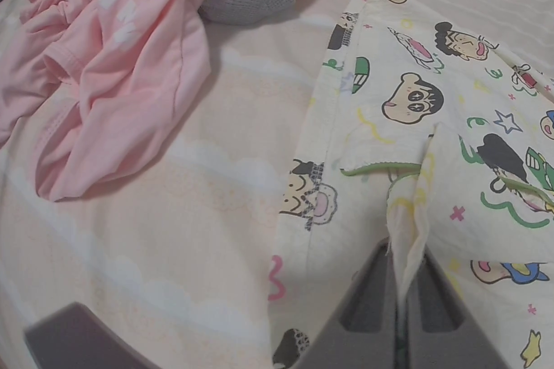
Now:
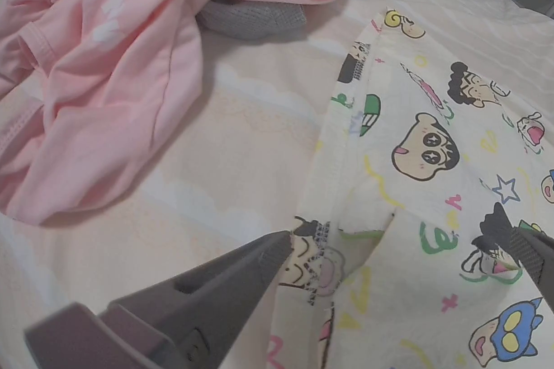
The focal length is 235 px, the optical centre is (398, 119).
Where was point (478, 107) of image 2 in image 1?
[465, 60]
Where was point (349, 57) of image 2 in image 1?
[338, 27]
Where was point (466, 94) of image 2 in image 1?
[452, 49]
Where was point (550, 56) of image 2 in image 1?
[552, 10]
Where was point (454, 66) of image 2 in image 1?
[438, 26]
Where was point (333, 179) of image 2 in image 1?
[325, 128]
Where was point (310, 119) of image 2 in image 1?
[304, 82]
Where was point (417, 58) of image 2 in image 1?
[404, 20]
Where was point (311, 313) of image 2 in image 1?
[307, 237]
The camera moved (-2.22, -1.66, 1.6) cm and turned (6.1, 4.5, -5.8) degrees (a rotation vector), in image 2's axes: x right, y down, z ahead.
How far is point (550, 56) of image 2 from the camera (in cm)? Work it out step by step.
Match in image 1: (552, 10)
Lens distortion: too large to triangulate
Depth by eye ≈ 53.7 cm
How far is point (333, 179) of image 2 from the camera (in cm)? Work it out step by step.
Match in image 1: (325, 128)
Lens distortion: small
Corrected for the turn = (325, 128) rotated by (-6.1, -4.5, 5.8) degrees = (302, 145)
Parallax in y = 145 - 179 = -34 px
Pixels from centre = 145 - 119 = 26 px
Depth = (focal length × move down - pixels from centre × move ahead) / parallax = (235 × (-1.66) - 26 × 1.6) / (-34) = (-390.1 - 41.6) / (-34) = -431.7 / (-34) = 12.7 cm
